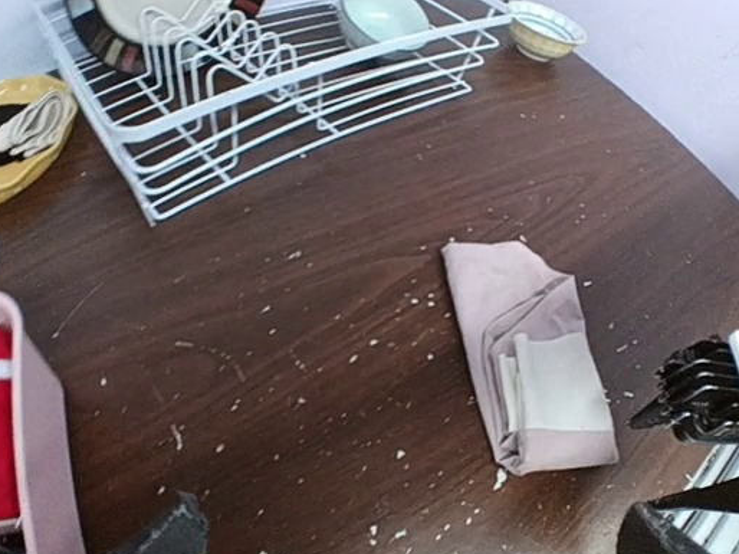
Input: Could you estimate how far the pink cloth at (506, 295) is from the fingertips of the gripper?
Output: The pink cloth lies roughly 0.286 m from the fingertips.
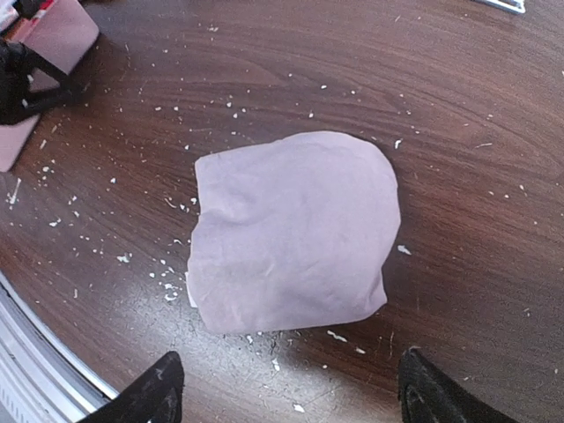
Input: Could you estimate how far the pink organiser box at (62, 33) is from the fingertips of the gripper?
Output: The pink organiser box lies roughly 0.390 m from the fingertips.
